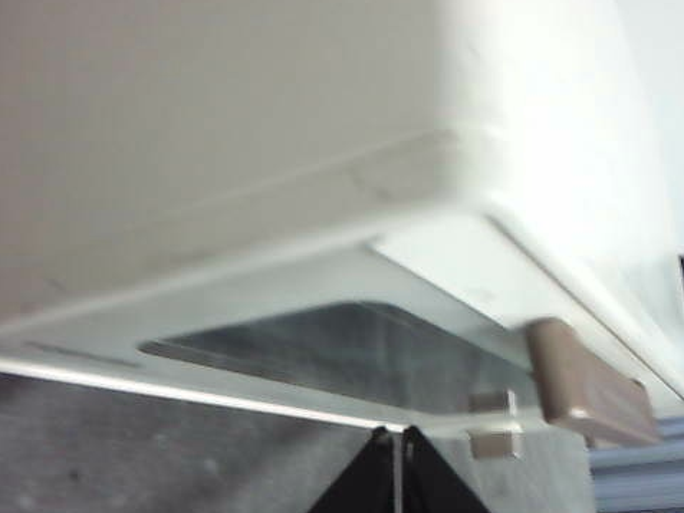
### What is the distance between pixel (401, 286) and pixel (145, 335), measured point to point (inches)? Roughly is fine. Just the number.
3

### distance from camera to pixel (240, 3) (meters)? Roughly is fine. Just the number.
0.15

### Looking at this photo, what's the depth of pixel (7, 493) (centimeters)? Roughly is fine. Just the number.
23

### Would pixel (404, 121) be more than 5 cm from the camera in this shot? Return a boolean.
true

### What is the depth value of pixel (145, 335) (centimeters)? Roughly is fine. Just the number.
18

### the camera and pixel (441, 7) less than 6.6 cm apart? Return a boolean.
false

